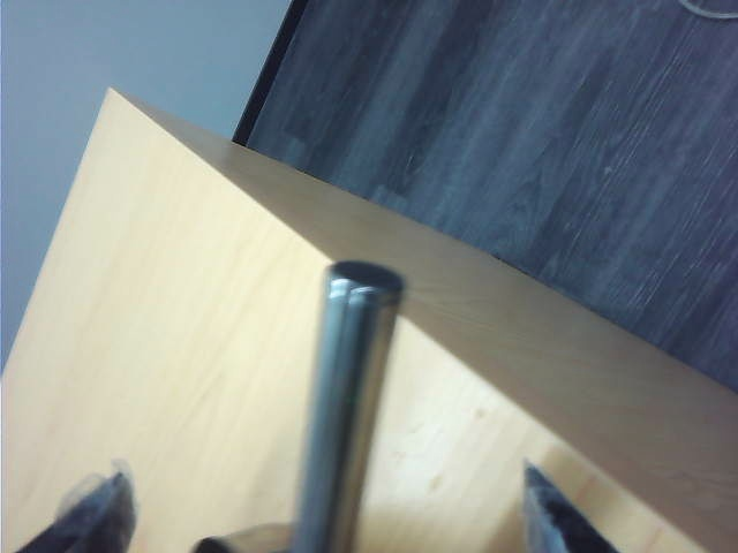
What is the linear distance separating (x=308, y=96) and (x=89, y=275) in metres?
1.273

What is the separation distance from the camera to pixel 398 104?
4.365 ft

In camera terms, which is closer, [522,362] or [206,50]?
[522,362]

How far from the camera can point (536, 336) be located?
0.338 meters

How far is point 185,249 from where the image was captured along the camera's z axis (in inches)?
13.88

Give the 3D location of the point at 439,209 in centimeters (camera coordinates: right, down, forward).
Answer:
(14.4, -14.8, 117.5)

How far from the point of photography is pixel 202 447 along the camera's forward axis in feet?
0.952

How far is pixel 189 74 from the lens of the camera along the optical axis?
63.31 inches

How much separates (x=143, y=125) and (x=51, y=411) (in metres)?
0.263

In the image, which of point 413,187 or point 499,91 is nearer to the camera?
point 499,91

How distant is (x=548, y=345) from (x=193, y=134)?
1.175ft

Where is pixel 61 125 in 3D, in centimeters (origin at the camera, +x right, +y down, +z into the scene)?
(-86.0, -41.1, 144.3)

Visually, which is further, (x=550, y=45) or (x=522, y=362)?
(x=550, y=45)

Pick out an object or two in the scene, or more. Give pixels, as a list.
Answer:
- shiny silver metal ice scoop (347,403)

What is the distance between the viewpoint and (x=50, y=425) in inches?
17.99

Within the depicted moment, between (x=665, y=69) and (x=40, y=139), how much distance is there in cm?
149.5

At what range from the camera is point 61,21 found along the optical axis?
135.2 centimetres

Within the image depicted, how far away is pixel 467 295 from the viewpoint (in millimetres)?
363
